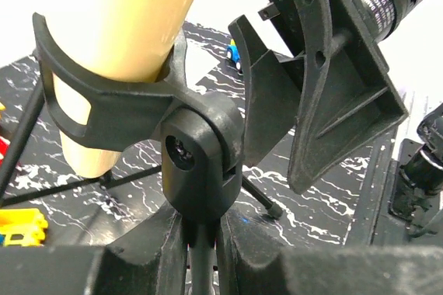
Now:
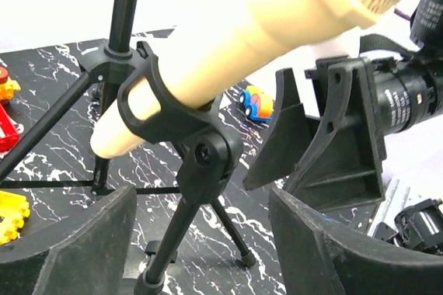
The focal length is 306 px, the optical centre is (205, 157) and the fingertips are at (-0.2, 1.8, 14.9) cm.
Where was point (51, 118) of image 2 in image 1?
[25, 129]
